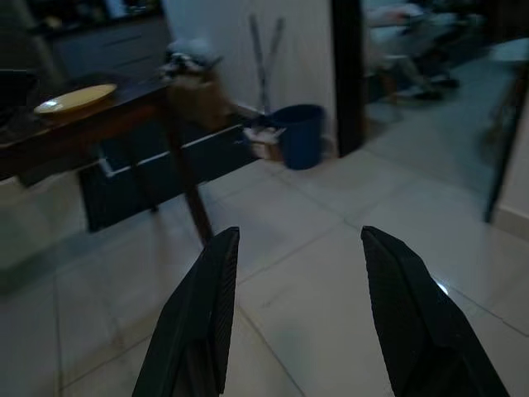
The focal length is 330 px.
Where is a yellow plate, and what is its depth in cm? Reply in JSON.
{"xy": [76, 99], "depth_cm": 87.4}
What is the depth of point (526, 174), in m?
0.970
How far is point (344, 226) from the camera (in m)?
1.249
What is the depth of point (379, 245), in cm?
9.6
